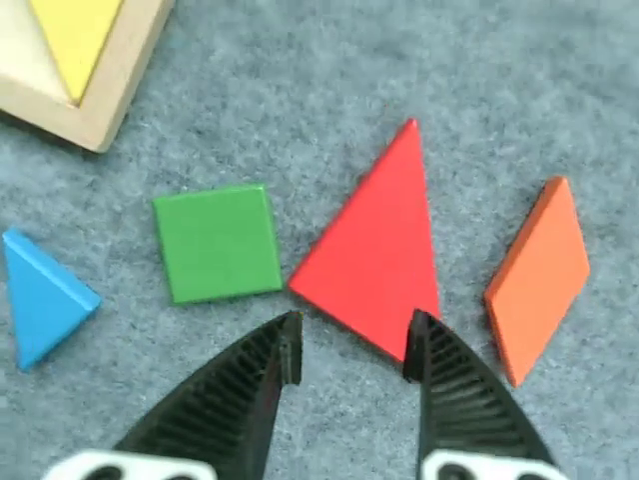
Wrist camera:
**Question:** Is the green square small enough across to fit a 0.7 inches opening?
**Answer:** No.

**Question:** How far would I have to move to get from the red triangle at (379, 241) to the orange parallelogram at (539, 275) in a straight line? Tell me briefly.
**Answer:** Around 2 inches, point to point.

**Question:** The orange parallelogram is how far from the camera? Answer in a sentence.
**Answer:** The camera is 6 inches from the orange parallelogram.

